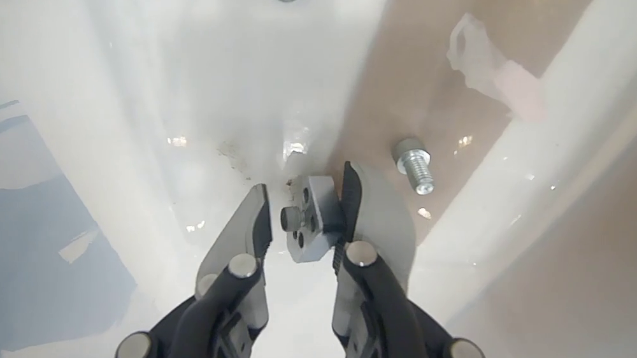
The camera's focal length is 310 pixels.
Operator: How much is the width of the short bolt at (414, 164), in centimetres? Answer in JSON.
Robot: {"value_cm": 1.2}
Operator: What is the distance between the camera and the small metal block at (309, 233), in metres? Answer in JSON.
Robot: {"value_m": 0.117}
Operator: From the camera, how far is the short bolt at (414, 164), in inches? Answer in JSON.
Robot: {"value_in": 4.5}
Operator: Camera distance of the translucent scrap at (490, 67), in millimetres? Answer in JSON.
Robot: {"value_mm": 100}
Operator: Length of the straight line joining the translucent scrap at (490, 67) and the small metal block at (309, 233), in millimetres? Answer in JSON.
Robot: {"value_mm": 84}
